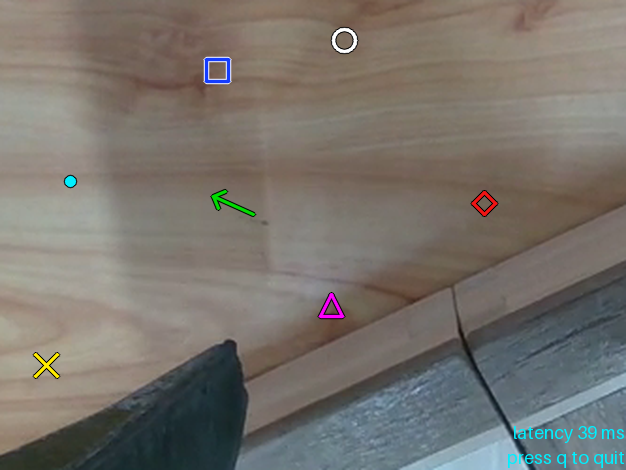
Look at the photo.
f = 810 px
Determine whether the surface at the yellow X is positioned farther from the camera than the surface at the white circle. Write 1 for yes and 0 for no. 1
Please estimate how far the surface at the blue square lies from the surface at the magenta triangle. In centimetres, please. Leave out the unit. 5.5
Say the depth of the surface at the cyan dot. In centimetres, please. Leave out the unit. 17.2
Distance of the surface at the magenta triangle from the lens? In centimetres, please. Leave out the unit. 18.0
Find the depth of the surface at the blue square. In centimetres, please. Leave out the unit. 16.1
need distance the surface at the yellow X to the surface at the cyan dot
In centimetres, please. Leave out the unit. 4.4
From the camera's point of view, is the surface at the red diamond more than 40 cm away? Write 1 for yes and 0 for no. 0
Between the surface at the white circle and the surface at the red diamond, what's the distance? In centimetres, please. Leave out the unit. 4.3
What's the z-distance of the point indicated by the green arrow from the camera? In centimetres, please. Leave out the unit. 17.2
